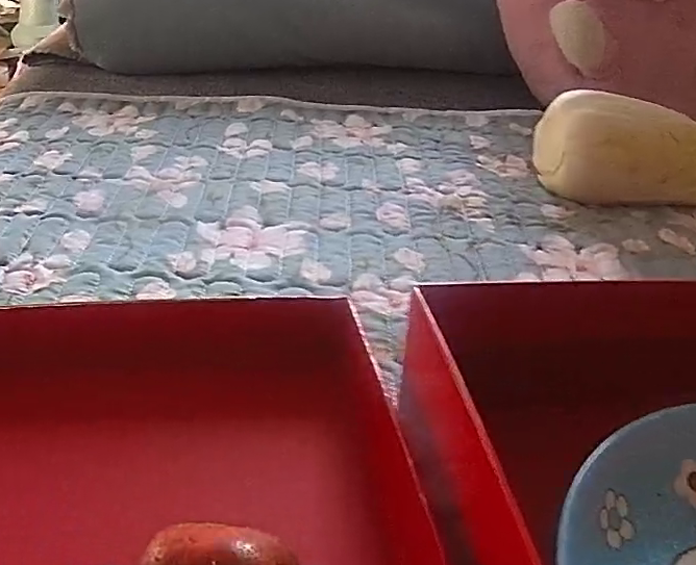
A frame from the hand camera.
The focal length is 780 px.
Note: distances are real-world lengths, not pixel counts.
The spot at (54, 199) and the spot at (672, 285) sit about 390 millimetres from each other.
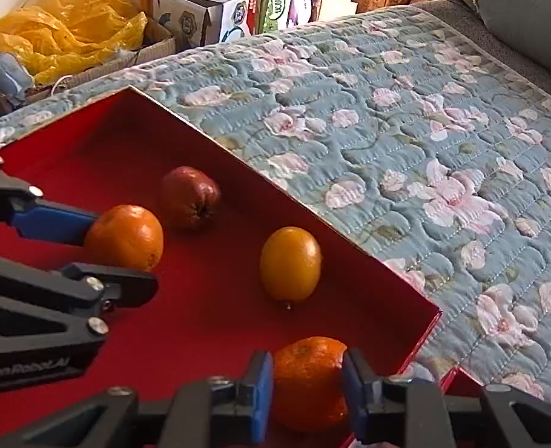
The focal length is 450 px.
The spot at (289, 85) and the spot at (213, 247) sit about 181 millimetres from each other.
